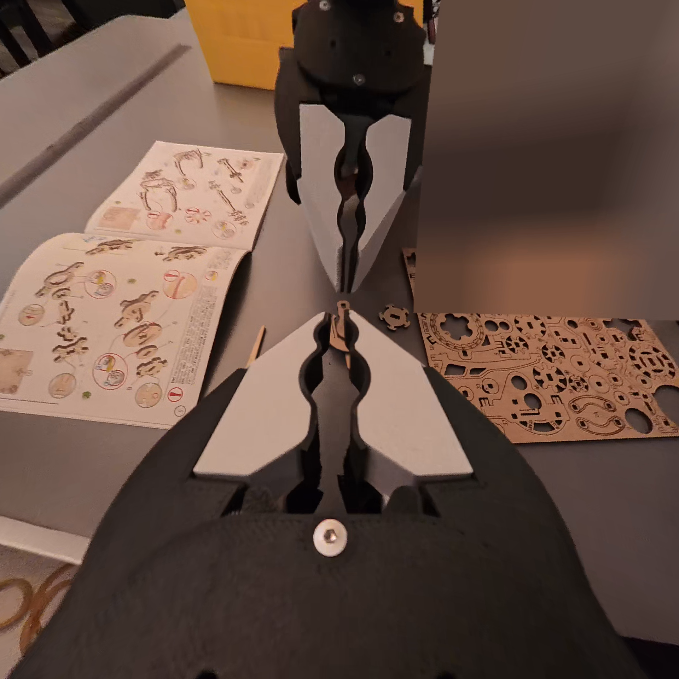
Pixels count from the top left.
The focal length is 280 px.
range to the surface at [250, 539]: 5.0 cm.
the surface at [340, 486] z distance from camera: 15.5 cm.
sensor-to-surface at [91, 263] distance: 20.1 cm.
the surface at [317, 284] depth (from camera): 22.8 cm.
